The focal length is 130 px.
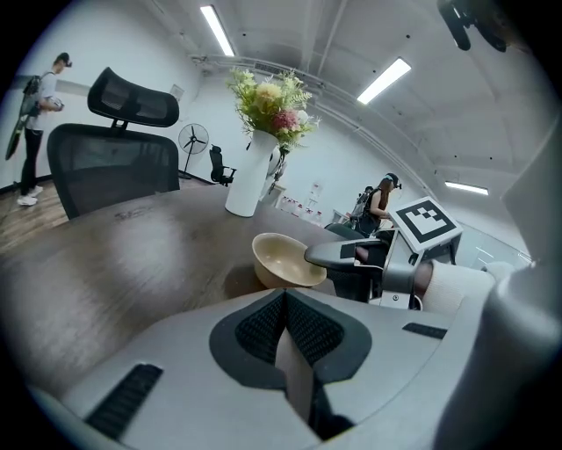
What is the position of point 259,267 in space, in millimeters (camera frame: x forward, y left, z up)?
(152, 26, -52)

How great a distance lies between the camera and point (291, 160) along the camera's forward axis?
114.56 inches

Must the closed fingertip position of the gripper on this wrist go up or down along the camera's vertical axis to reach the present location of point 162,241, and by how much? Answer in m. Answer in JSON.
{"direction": "up", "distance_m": 0.027}

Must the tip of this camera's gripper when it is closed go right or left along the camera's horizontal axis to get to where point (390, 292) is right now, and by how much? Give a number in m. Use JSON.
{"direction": "right", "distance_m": 0.092}

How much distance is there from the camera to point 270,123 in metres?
0.26

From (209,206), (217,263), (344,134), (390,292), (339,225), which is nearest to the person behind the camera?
(390,292)

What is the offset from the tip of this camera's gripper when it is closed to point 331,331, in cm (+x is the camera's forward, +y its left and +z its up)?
(-5.1, -2.0, -0.7)

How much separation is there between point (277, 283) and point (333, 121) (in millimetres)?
3753

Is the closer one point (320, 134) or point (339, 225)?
point (339, 225)

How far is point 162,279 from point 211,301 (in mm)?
62

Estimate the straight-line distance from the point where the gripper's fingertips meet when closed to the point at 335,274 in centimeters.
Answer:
8.6

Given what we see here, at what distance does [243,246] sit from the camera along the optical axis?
243 millimetres

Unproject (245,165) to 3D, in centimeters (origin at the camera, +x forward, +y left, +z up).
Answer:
(32.4, 9.4, 15.1)

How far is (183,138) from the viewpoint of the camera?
7.670ft

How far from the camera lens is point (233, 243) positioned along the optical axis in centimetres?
23.7

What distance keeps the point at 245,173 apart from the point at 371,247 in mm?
318

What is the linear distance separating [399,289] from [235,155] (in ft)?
11.27

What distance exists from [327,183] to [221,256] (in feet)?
10.71

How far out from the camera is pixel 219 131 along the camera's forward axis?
2.65 metres

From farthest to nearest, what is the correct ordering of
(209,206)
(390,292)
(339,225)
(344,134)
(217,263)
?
(344,134) → (339,225) → (209,206) → (217,263) → (390,292)

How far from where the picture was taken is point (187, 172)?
288.4 centimetres

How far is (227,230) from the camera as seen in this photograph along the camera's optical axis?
0.883 ft

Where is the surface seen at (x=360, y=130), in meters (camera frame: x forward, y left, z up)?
(2.301, -1.727, 2.035)

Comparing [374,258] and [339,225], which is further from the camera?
[339,225]

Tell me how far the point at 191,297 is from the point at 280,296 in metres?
0.10

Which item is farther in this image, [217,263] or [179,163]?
[179,163]

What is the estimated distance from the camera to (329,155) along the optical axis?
9.398 feet
